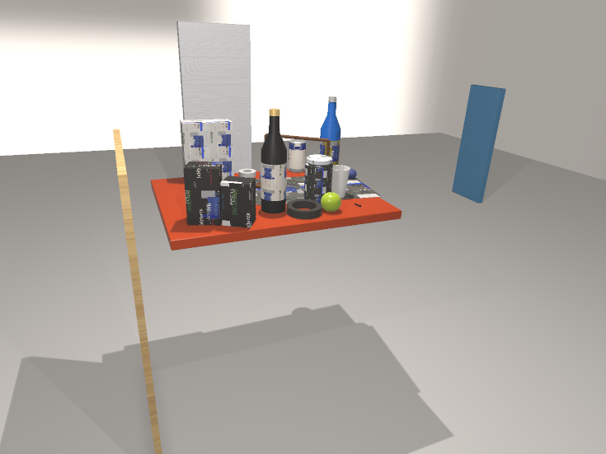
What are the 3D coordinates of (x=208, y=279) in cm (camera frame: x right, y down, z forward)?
(-56.2, 31.1, 255.9)

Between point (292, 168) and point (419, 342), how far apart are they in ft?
3.498

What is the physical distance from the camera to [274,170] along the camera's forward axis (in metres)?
1.242

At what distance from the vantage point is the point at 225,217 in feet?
3.893

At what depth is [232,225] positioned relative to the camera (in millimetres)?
1193

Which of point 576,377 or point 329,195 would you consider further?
point 576,377

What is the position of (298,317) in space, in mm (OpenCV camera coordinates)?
(-26, 468, 2242)

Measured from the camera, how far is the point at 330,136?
1.561 meters

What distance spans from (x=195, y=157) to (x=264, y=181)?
1.196 feet

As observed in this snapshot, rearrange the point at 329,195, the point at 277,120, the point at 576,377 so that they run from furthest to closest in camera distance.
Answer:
the point at 576,377, the point at 329,195, the point at 277,120

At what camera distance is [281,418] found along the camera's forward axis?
1.639 metres

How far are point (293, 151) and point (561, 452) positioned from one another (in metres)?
1.464

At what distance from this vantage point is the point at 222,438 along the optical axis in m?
1.549

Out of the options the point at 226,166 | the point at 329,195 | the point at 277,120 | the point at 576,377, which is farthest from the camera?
the point at 576,377

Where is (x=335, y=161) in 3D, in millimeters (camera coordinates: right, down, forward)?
(122, -247, 1606)

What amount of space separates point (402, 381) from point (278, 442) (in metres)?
0.608

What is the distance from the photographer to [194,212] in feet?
3.866

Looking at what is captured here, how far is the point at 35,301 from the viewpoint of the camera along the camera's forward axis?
7.490ft

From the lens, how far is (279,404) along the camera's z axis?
1705 mm

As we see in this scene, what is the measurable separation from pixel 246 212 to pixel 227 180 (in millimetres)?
99

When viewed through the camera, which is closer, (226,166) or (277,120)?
(277,120)

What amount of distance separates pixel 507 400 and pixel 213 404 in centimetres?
118.3
